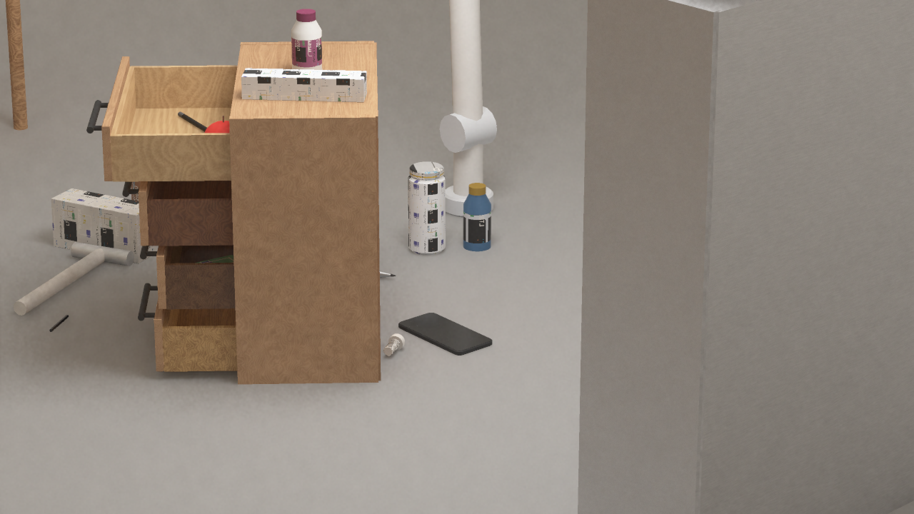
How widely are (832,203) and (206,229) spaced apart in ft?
3.49

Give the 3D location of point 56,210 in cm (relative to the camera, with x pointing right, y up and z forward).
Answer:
(-69.9, 8.0, 455.3)

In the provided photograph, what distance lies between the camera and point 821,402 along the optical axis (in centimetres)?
343.6

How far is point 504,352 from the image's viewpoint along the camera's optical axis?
4.15 m

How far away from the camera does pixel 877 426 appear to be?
354.4cm

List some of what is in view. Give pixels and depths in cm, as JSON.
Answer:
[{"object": "hammer", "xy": [73, 273], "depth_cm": 440.8}, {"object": "bolt", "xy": [394, 344], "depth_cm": 413.0}]

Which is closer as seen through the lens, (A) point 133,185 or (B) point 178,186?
(B) point 178,186

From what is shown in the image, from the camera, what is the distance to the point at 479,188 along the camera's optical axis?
452.9 cm

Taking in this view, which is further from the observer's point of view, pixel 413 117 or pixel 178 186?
pixel 413 117

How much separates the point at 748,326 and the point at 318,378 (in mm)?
954

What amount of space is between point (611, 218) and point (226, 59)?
2.47 metres

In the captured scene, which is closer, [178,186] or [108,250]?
[178,186]

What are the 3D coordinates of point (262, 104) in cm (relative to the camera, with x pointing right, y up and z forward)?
(-29.4, 23.0, 393.9)

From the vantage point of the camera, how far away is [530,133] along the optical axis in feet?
16.95

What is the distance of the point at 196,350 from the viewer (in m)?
4.03

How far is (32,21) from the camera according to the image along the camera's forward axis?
5903mm

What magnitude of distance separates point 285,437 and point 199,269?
314 millimetres

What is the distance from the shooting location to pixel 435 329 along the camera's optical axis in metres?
4.21
